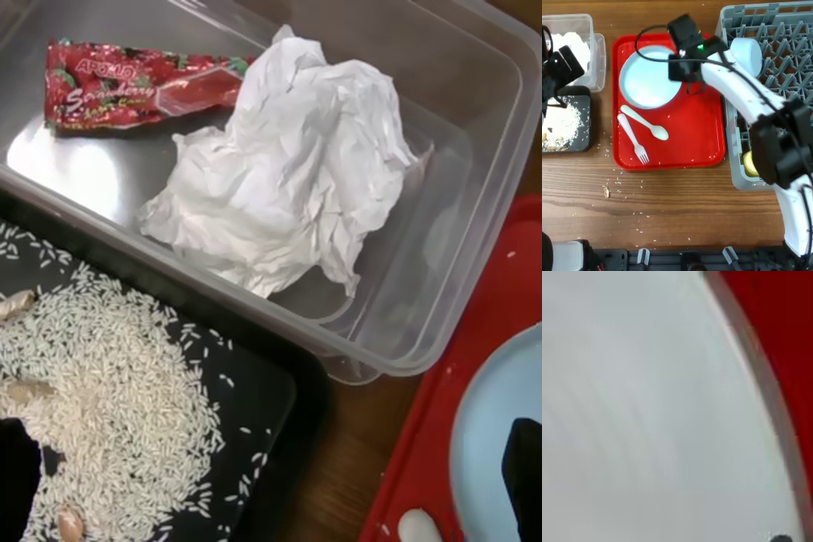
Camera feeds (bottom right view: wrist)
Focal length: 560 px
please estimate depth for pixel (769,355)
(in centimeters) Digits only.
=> 14.8
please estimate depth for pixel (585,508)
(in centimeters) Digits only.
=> 15.2
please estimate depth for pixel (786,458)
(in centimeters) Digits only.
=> 10.4
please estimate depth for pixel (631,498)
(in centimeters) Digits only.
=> 14.2
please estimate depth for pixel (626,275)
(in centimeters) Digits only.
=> 12.7
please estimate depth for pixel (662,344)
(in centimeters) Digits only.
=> 12.6
